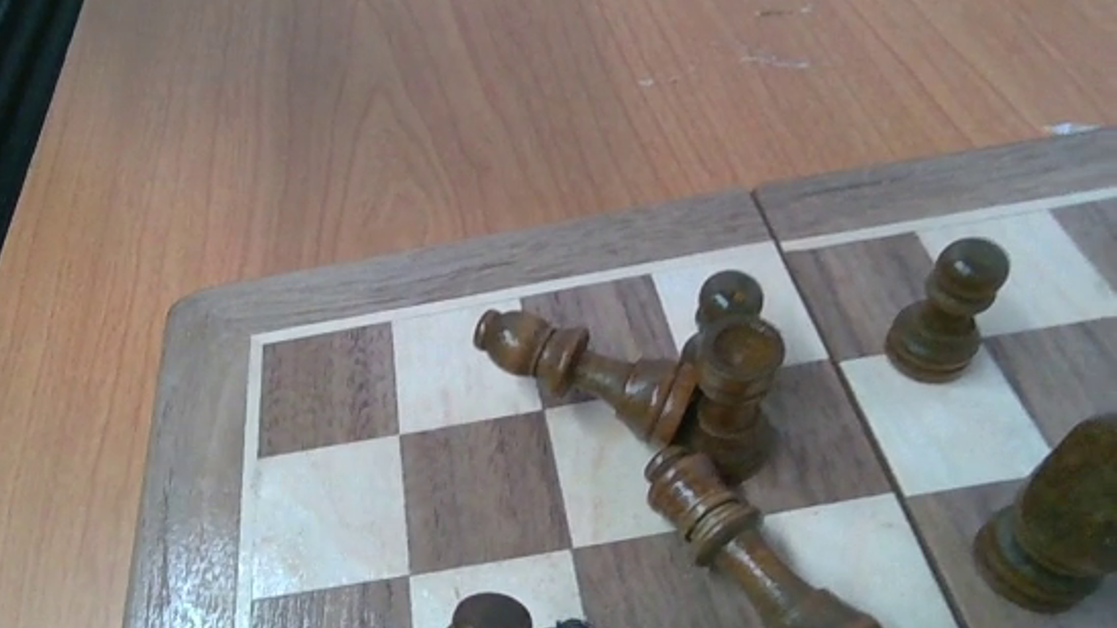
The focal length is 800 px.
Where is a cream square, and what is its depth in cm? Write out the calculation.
Location: (327, 508)
Endpoints: (245, 530), (404, 505)
Span in the image = sqrt((404 - 245)^2 + (530 - 505)^2) = 161 px
Physical span ≈ 3.2 cm
Distance from the camera = focal length * physical span / span in the image = 800 * 3.2 / 161 = 15.9 cm
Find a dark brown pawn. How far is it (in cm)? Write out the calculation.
Location: (934, 339)
Endpoints: (908, 376), (995, 245)
Span in the image = sqrt((995 - 908)^2 + (376 - 245)^2) = 157 px
Physical span ≈ 2.8 cm
Distance from the camera = focal length * physical span / span in the image = 800 * 2.8 / 157 = 14.3 cm
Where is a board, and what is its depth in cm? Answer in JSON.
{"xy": [353, 474], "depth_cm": 16.0}
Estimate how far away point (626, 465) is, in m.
0.152
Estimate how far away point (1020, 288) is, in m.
0.163
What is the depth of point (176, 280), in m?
0.235
